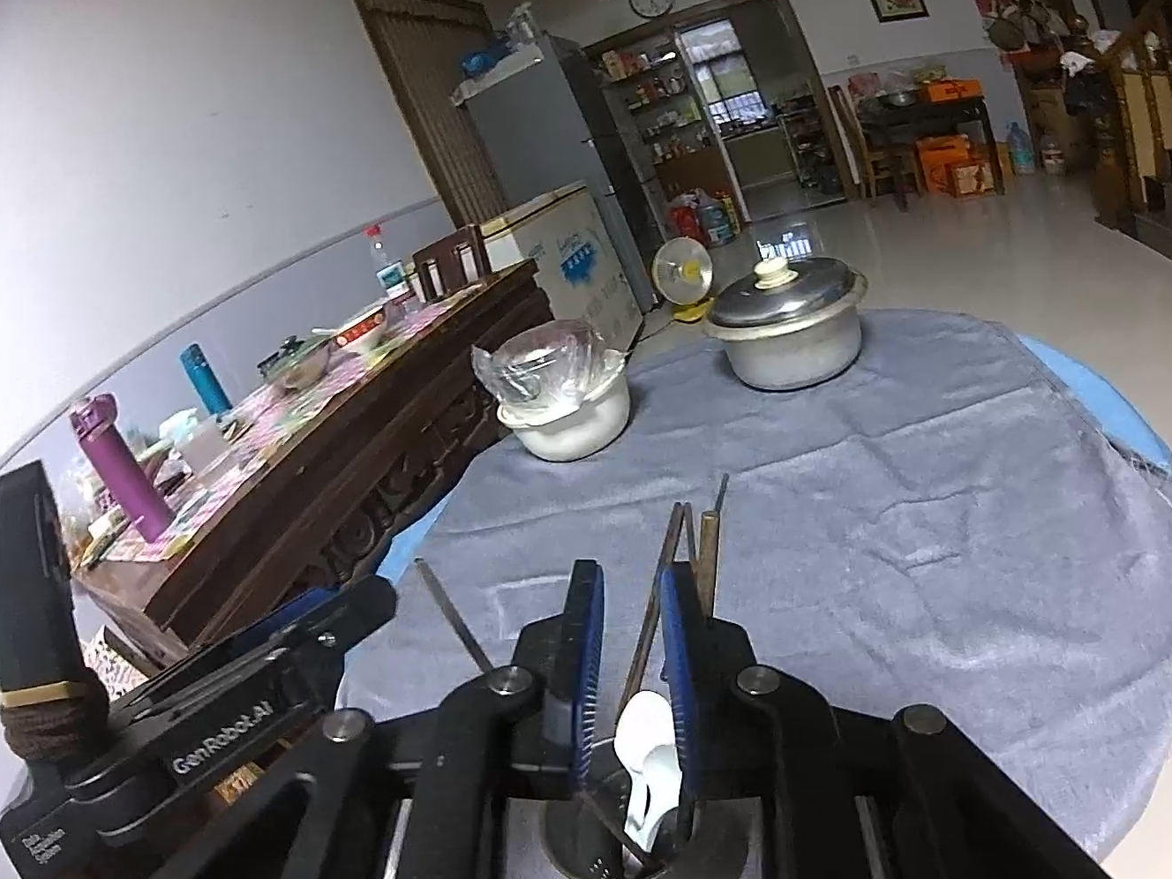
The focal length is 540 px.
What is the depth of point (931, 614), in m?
0.32
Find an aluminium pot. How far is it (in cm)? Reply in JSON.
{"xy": [785, 323], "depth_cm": 58.5}
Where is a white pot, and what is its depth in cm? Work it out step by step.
Position in the image: (569, 438)
Opposite edges: (519, 438), (629, 403)
Apparent size = √((629 - 519)² + (438 - 403)²) = 115 px
Actual size ≈ 15.0 cm
Depth = focal length · actual size / apparent size = 540 · 15.0 / 115 = 70.4 cm
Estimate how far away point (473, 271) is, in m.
1.55
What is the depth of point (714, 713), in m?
0.08
